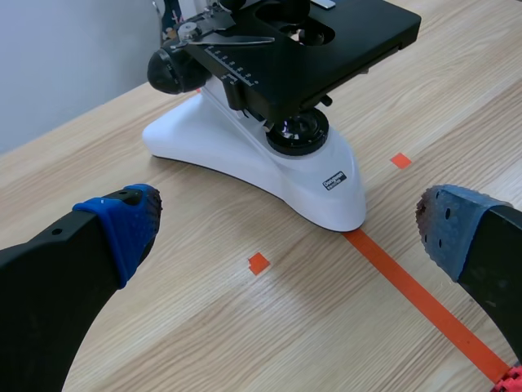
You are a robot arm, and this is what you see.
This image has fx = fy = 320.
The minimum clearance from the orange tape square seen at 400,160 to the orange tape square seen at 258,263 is 0.194 metres.
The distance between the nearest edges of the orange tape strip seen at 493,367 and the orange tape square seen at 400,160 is 0.101 metres.
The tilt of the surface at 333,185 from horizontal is 23 degrees.
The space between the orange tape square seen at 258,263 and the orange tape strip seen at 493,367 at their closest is 0.084 metres.
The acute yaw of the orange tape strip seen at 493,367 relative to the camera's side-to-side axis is 54 degrees.
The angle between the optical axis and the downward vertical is 35 degrees.
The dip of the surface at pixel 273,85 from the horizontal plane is 3 degrees.
